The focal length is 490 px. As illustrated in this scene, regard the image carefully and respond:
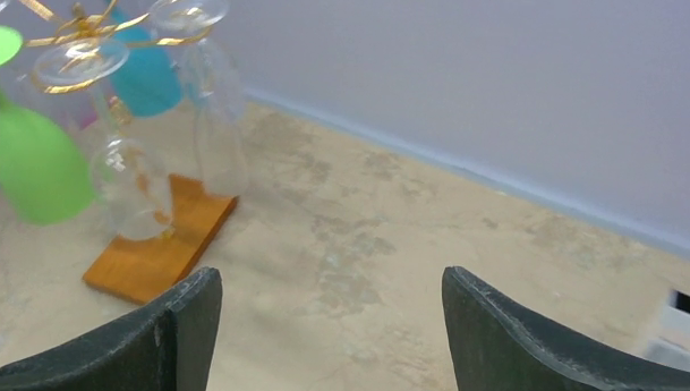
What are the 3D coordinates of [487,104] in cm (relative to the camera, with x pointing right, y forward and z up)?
(20.6, 72.3, 13.0)

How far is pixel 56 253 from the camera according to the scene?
68.5cm

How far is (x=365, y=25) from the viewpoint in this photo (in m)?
0.737

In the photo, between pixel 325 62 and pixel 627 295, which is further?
pixel 325 62

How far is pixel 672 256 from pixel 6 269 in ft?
3.045

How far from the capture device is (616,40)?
0.585 metres

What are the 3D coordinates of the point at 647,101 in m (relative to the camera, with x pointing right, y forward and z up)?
(0.370, 0.611, 0.114)

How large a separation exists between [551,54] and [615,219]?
27.0 centimetres

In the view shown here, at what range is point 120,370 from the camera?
7.9 centimetres

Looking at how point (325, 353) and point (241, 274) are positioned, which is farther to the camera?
point (241, 274)

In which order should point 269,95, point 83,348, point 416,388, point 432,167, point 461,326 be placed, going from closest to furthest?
point 83,348, point 461,326, point 416,388, point 432,167, point 269,95

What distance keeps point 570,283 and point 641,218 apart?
16.9cm

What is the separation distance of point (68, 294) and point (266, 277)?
0.264 metres

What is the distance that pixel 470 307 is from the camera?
4.69 inches

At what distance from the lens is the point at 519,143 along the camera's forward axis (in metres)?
0.739

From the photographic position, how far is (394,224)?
72.2 cm

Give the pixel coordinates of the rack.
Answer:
(85, 28)

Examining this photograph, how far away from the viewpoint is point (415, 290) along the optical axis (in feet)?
2.111
